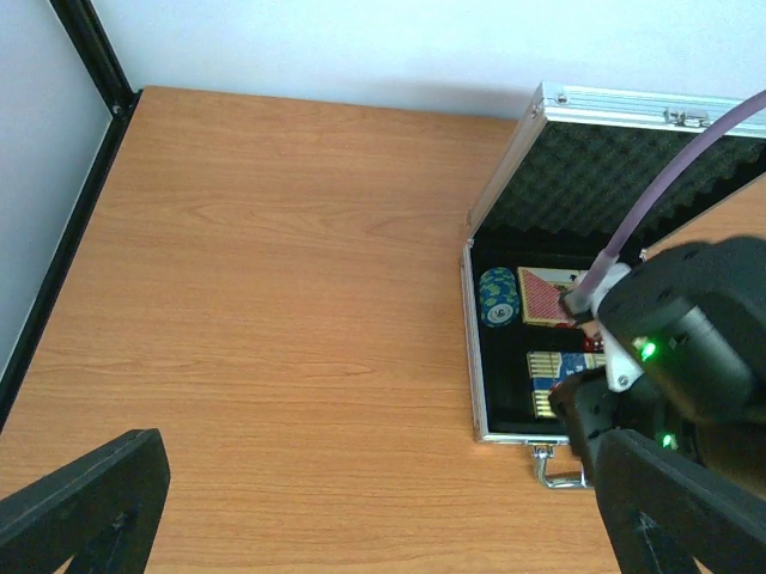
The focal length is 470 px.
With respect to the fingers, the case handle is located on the right.
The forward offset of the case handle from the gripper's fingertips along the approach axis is 0.247 m.
